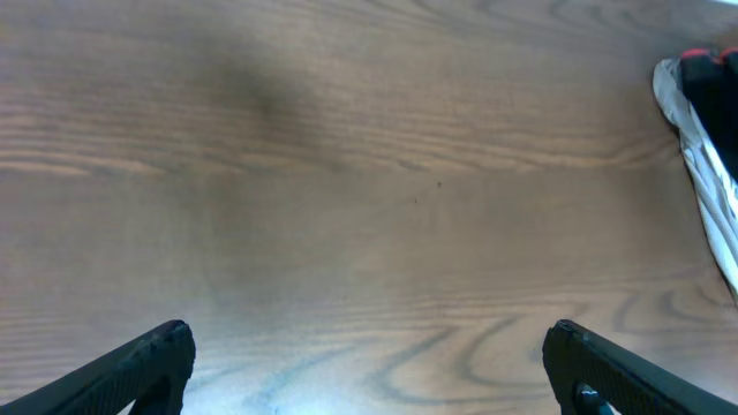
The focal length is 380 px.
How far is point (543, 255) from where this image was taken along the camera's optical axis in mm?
470

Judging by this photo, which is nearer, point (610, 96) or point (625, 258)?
point (625, 258)

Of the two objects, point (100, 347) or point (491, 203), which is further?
point (491, 203)

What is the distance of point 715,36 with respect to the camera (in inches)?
28.16

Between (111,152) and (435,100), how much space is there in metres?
0.356

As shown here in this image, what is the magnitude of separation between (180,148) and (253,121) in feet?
0.247

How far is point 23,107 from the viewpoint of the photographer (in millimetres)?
328

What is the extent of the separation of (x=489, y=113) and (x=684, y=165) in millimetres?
370

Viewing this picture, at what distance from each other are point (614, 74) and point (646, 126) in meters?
0.097

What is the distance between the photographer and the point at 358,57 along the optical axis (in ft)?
1.476

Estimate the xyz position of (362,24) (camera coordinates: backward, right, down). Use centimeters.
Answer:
(-46.2, -1.1, -22.7)

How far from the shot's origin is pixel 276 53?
41.6cm

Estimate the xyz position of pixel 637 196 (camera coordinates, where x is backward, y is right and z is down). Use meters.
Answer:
(-0.547, 0.392, -0.017)

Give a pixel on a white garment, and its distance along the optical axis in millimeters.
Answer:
(703, 183), 572 millimeters

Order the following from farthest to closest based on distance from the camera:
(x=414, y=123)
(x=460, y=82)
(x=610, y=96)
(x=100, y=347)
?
(x=610, y=96)
(x=460, y=82)
(x=414, y=123)
(x=100, y=347)

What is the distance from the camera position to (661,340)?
49.8 centimetres

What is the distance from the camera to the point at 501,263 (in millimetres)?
447

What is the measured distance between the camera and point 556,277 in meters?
0.468
